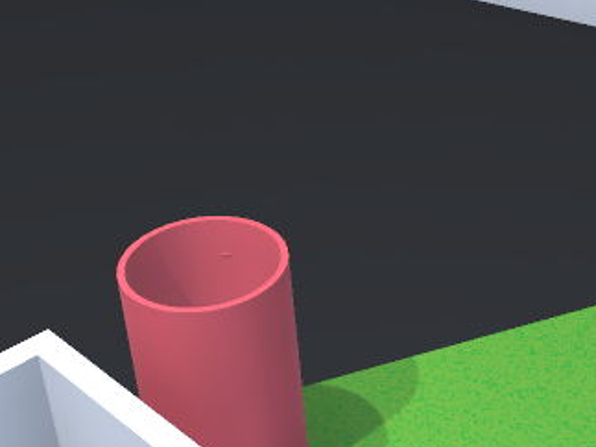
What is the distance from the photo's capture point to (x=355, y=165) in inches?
101.77

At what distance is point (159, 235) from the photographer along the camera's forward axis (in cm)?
57.7

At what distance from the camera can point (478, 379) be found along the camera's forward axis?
0.644 m

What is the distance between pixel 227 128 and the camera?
108.19 inches

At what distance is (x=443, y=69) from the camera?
2904 millimetres

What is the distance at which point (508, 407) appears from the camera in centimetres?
62.5

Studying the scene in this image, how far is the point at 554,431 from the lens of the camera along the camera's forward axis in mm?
608
